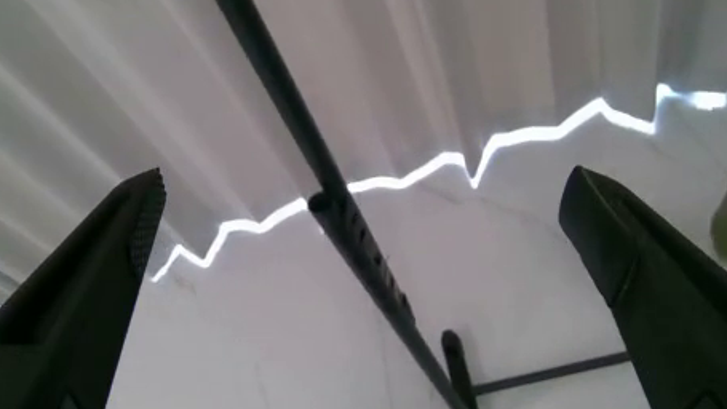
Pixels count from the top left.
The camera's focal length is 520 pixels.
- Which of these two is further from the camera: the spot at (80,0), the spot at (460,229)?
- The spot at (460,229).
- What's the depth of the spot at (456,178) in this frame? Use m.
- ~1.39 m.
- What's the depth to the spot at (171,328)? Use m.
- ~1.37 m.
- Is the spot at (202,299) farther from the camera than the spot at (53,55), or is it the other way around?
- The spot at (202,299).
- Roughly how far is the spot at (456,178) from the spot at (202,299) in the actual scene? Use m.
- ~0.77 m.
